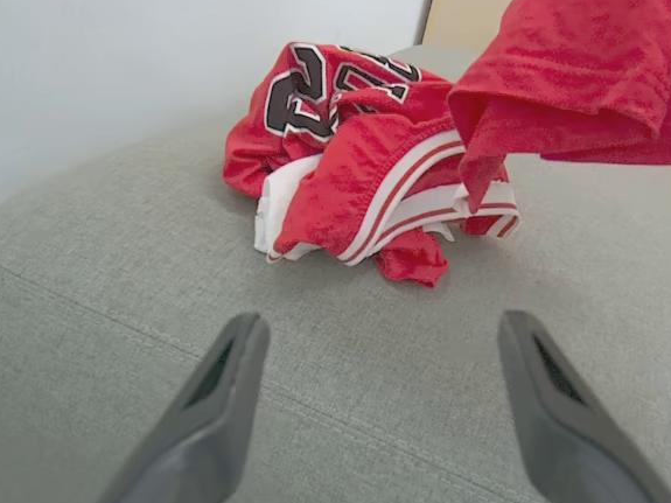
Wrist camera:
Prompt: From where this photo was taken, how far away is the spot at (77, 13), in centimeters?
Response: about 54.6 cm

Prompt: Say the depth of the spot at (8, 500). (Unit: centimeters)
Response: about 38.1 cm

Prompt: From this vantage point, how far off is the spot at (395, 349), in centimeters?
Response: about 31.3 cm

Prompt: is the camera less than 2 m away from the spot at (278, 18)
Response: yep

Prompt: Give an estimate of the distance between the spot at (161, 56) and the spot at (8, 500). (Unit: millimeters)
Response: about 483 mm

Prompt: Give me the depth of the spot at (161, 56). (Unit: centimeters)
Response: about 66.8 cm

